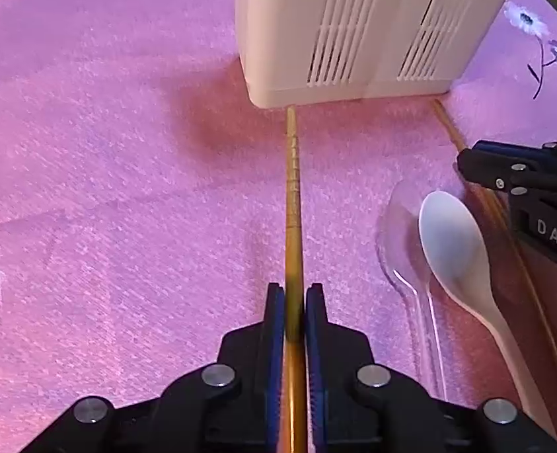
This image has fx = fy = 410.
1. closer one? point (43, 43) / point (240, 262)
Point (240, 262).
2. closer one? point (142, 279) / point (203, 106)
Point (142, 279).
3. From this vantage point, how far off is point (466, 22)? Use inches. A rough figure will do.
Approx. 7 in.
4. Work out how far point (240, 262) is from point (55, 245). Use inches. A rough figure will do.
Approx. 4 in.
